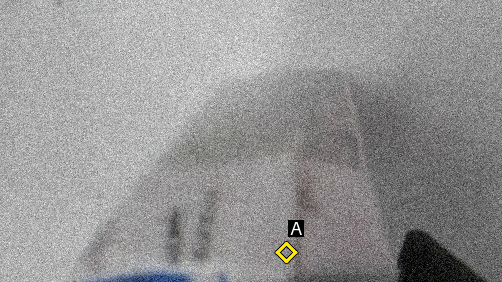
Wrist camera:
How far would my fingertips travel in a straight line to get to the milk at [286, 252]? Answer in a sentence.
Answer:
The milk at [286, 252] lies roughly 2.6 inches from the fingertips.
